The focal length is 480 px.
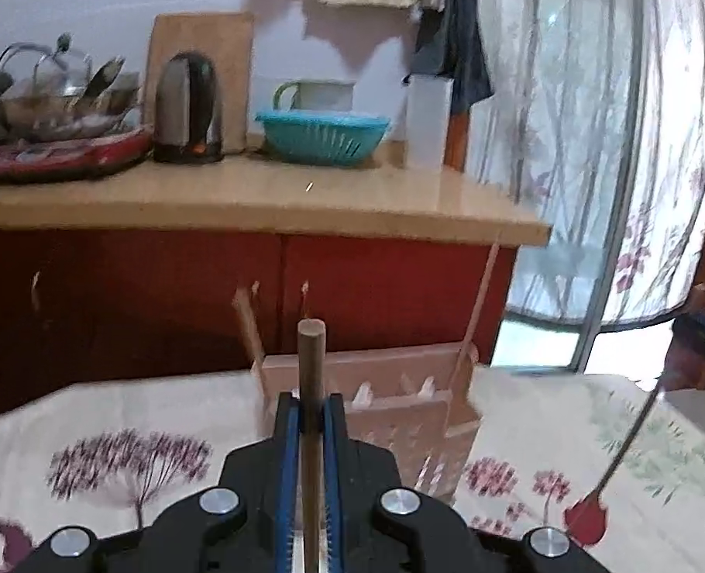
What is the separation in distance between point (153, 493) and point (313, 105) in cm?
82.0

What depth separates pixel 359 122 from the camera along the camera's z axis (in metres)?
0.887

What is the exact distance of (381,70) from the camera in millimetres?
1109

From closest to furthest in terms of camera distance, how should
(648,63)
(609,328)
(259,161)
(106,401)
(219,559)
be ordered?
(219,559) < (106,401) < (259,161) < (648,63) < (609,328)

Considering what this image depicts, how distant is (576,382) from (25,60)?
1429 millimetres

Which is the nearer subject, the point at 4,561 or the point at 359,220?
the point at 4,561

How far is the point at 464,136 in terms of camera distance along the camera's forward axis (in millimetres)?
1164

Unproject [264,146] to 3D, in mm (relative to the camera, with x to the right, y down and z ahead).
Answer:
(-204, -331, 1086)

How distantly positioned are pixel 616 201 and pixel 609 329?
0.505 metres

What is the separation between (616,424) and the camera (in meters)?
0.538

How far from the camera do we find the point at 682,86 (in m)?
1.407

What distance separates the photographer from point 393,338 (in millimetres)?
756

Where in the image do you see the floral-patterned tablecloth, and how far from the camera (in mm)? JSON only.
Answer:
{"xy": [3, 489], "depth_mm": 331}

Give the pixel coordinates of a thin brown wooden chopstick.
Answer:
[311, 466]

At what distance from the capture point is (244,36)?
1.006 meters

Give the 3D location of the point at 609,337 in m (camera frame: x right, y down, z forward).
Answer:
(1.018, 0.196, 1.686)

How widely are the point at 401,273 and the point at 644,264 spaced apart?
54.86 inches

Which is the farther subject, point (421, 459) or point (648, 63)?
point (648, 63)

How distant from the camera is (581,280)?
1.602 m
